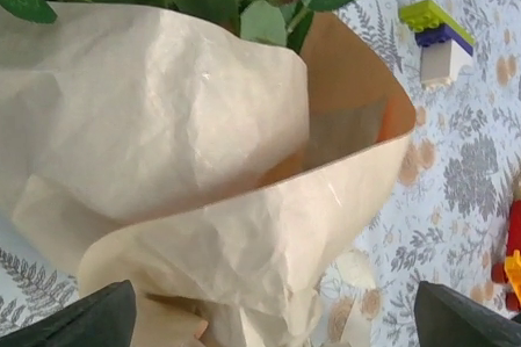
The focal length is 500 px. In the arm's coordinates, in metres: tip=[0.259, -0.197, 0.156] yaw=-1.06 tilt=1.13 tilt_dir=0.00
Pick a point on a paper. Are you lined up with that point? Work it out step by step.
Paper: at (125, 128)
Where the gripper would land, going straight down: (169, 285)
Gap right in the image: about -0.027 m
Gap up in the image: about 0.052 m
Image right, in the arm's axes = (cos(yaw), sin(yaw)) = (cos(-1.06), sin(-1.06)) = (0.489, -0.872)
Image up, in the arm's axes = (-sin(yaw), cos(yaw)) = (0.872, 0.489)
Move = gap right * image right + gap up * image up = -0.027 * (0.489, -0.872) + 0.052 * (0.872, 0.489) = (0.032, 0.049) m
Goal = tip + move = (0.259, -0.197) + (0.032, 0.049) = (0.291, -0.148) m
Length of the move = sqrt(0.032^2 + 0.049^2) = 0.059 m
Lined up (within 0.02 m)? 0.059 >= 0.02, so no
